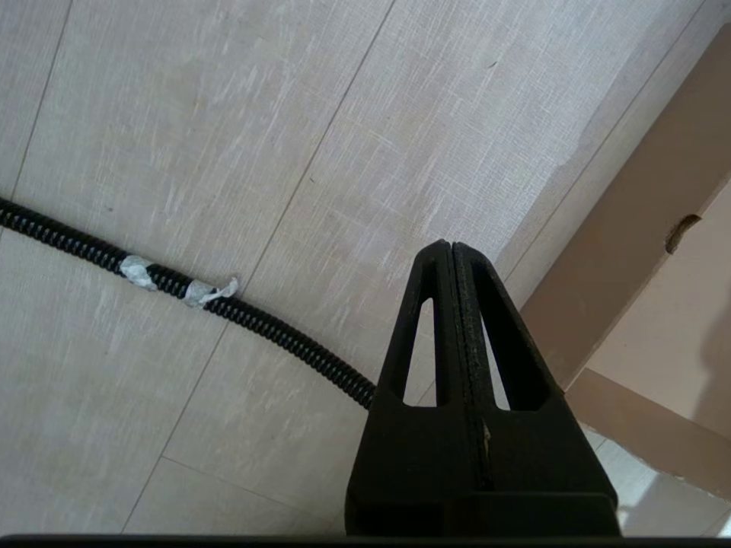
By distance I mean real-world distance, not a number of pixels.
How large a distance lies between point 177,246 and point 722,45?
45.1 cm

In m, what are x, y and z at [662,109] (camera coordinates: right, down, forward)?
(0.233, -0.130, 0.369)

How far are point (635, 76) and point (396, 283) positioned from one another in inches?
9.85

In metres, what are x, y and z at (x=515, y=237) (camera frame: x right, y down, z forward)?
(0.129, -0.031, 0.414)

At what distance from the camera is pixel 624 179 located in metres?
0.377

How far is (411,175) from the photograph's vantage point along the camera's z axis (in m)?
0.399

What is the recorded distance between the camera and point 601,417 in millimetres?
360

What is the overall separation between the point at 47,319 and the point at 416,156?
0.356 meters

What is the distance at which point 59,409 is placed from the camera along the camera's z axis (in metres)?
0.495

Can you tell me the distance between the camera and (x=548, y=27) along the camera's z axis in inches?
13.89

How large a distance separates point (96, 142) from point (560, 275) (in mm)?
384

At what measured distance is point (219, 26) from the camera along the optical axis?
367mm

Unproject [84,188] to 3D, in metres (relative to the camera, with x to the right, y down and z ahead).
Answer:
(-0.225, -0.069, 0.415)

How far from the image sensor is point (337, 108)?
38.4 centimetres

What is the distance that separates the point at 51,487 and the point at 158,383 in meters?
0.182

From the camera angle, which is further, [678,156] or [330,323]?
[330,323]

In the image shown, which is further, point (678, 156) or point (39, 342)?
point (39, 342)

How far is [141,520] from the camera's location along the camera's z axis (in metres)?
0.544

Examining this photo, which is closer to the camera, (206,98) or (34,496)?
(206,98)

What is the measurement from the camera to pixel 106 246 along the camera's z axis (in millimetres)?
429

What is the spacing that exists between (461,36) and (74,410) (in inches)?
19.16
